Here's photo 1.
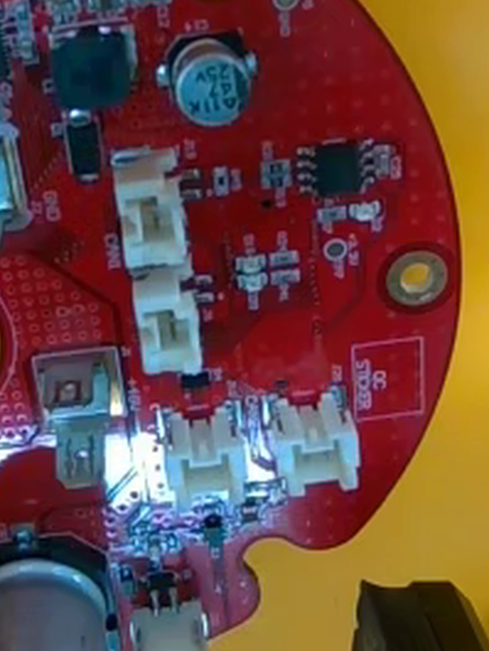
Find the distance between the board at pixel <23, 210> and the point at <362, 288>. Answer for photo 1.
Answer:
About 35 millimeters
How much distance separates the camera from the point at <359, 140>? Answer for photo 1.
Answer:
About 90 millimeters
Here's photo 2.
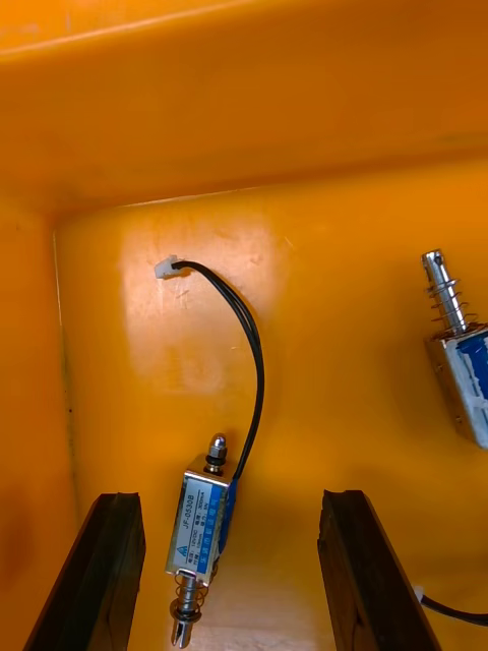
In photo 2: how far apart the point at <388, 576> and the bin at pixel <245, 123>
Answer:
About 99 millimeters
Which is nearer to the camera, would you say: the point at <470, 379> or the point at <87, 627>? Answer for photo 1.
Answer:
The point at <87, 627>
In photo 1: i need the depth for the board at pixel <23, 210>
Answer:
About 87 millimeters
